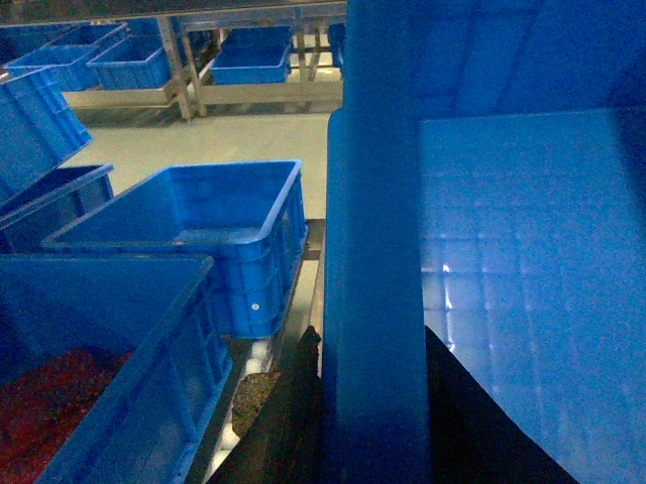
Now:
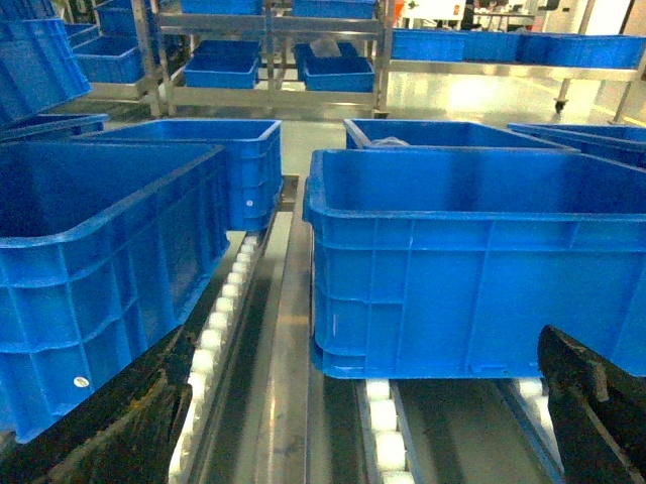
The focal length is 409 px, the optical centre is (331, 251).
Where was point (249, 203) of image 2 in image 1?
[255, 306]
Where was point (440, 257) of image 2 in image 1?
out of view
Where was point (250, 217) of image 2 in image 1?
[257, 322]
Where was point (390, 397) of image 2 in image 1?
out of view
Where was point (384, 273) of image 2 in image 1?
out of view
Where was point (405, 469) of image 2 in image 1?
out of view
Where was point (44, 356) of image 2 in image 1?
out of view
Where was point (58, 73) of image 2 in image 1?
[47, 133]
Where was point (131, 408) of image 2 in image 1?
on the gripper
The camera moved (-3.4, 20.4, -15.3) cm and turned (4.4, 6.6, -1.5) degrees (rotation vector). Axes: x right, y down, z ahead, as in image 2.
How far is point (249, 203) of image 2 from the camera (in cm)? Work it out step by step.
Match in image 1: (255, 306)
Lens distortion: small
With the camera's turn undone = (255, 306) rotated by (-4.4, -6.6, 1.5) degrees = (202, 338)
Disparity in y = 338 − 203 = 135 px
Pixels from centre = 338 − 251 = 87 px
Depth = (focal length × move down − pixels from centre × move ahead) / disparity = (409 × 20.4 − 87 × (-15.3)) / 135 = (8343.6 − (-1331.1)) / 135 = 9674.7 / 135 = 71.7 cm
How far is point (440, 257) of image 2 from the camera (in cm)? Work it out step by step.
Match in image 1: out of view, so can't triangulate
Estimated depth ≈ 32.3 cm
